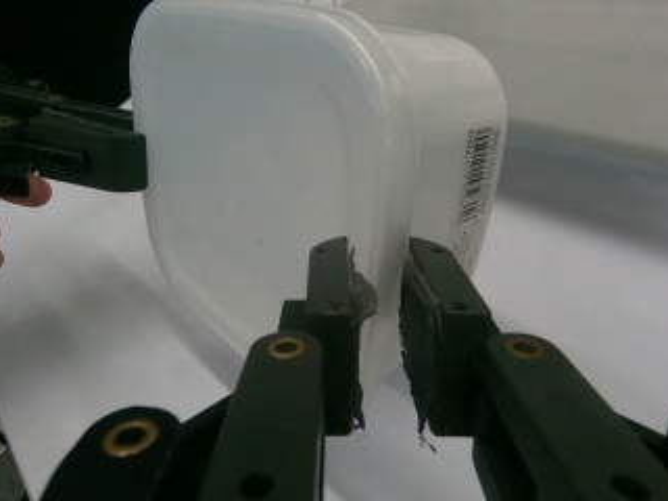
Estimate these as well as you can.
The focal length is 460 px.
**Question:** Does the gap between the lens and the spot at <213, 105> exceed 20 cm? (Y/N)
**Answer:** N.

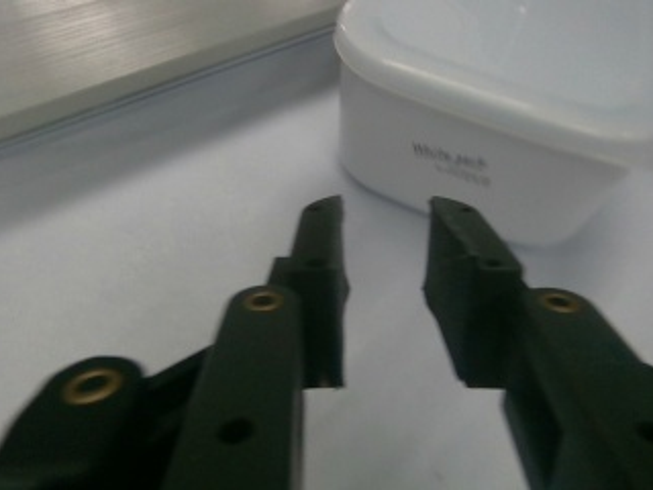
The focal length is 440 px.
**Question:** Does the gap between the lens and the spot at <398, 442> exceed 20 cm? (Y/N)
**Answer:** N.

